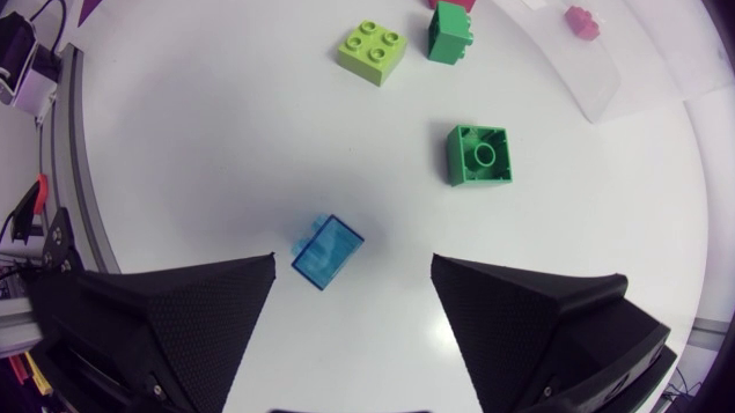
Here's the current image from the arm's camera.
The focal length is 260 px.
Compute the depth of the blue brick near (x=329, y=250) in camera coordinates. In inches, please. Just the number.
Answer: 4.6
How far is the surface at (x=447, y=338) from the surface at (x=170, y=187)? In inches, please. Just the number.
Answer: 8.2
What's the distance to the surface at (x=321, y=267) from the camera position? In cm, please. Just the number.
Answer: 11.7
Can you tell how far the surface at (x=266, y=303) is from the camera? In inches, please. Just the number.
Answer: 5.6
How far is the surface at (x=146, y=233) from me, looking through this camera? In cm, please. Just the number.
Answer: 14.1
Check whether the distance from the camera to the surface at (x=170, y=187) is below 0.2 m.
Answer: yes
